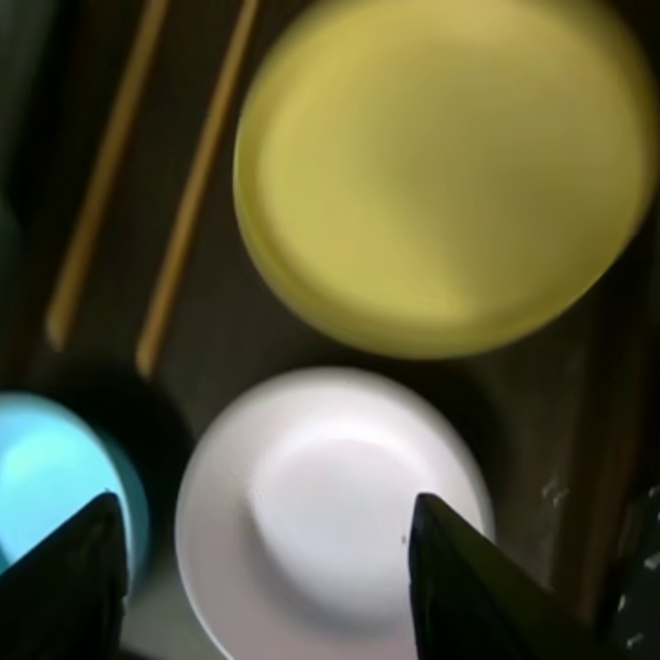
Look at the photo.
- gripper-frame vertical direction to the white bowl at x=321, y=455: down
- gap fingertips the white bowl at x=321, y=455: 183mm
